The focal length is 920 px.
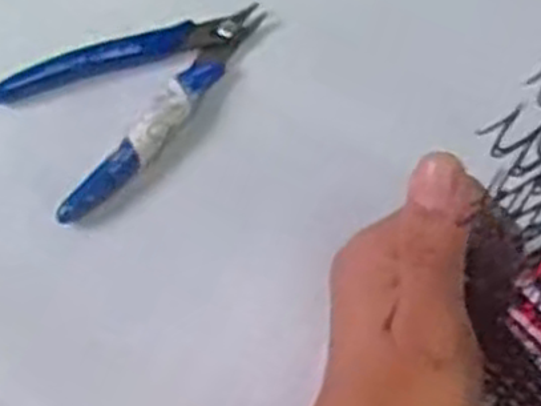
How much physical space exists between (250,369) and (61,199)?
0.345 feet

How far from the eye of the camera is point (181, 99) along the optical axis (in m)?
0.393

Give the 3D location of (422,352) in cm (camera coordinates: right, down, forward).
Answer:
(4.5, 4.5, 27.8)

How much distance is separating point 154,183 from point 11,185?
0.198ft

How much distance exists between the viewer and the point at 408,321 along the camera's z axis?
0.924ft

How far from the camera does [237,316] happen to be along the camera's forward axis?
367 millimetres

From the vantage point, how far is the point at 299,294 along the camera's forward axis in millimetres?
374

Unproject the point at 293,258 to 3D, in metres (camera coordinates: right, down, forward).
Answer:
(0.009, 0.023, 0.379)

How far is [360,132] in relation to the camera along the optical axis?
0.402 meters

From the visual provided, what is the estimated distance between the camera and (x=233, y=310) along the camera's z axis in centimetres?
36.8

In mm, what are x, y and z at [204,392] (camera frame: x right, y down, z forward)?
(-26, 73, 354)

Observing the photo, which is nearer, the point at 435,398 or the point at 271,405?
the point at 435,398

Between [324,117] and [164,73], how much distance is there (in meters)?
0.071

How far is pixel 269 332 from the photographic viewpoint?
366 mm

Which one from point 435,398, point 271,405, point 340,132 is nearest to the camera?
point 435,398

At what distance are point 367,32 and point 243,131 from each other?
0.074 metres

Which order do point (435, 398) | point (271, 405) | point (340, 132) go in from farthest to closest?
1. point (340, 132)
2. point (271, 405)
3. point (435, 398)

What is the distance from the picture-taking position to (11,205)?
379mm

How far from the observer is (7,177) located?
0.384 m

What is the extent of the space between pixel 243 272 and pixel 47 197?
0.088 m

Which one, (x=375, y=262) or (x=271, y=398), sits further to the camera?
(x=271, y=398)

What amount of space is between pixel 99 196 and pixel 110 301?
1.73 inches
